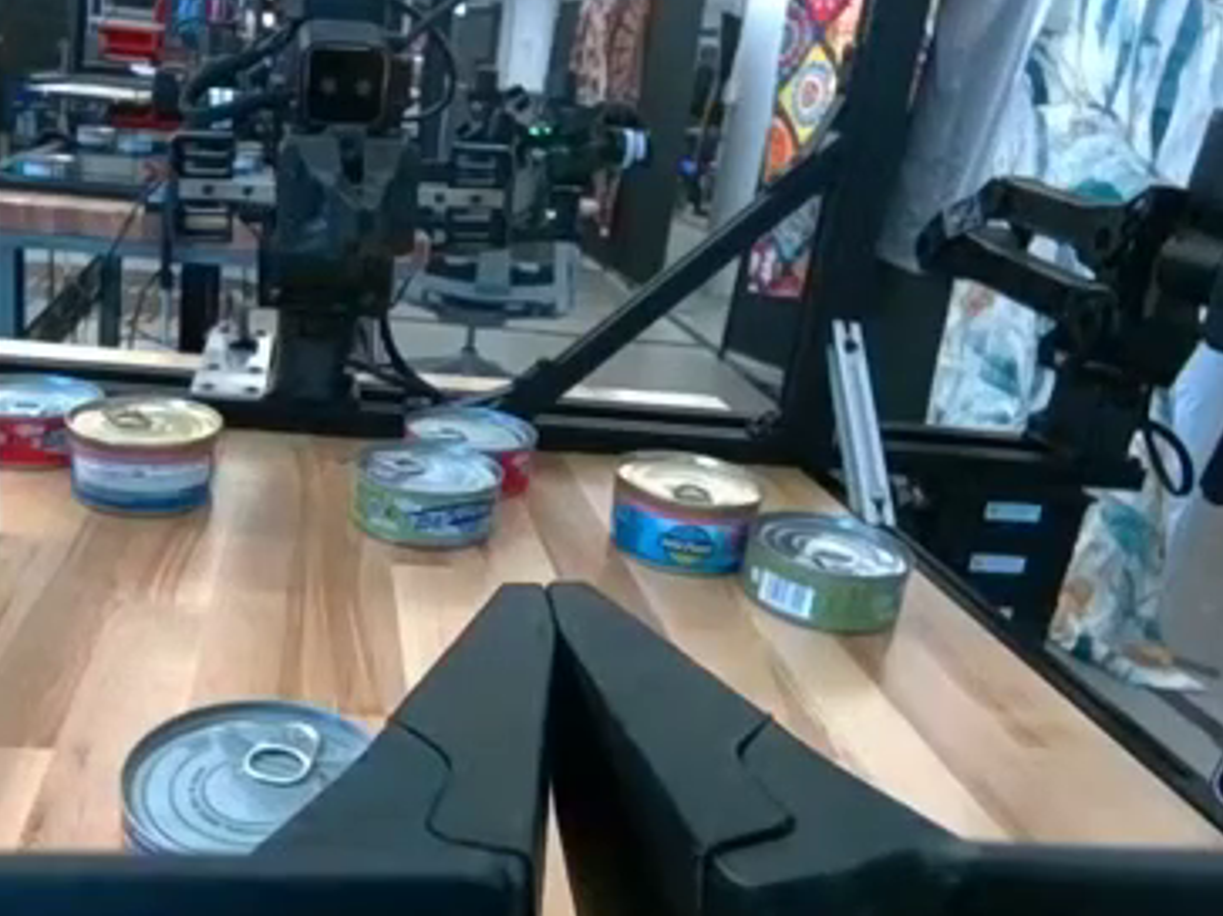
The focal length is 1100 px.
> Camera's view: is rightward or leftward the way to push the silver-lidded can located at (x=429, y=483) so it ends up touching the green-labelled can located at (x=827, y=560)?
rightward
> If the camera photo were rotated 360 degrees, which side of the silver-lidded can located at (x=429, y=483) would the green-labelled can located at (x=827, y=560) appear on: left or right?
right
